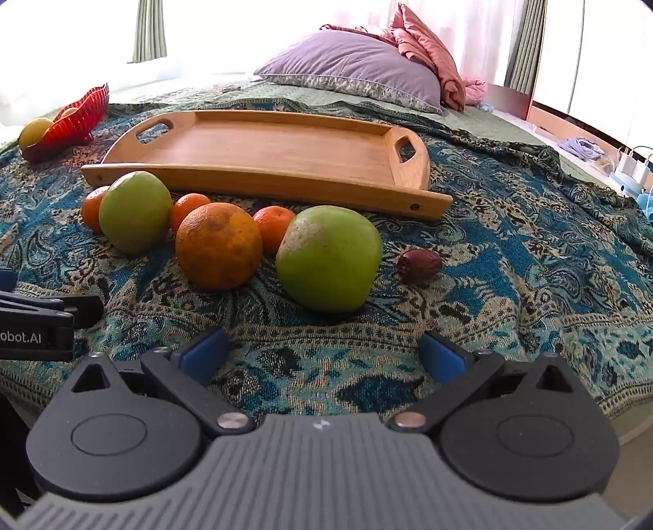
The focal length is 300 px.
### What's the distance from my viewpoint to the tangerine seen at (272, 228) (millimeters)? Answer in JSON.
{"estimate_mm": 191}

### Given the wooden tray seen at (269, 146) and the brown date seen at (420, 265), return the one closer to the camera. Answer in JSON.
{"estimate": "brown date"}

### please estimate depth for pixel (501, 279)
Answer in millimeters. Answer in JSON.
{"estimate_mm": 182}

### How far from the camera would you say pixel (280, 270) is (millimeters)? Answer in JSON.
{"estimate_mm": 156}

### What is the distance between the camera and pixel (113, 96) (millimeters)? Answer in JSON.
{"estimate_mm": 1045}

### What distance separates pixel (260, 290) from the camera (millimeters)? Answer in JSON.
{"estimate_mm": 173}

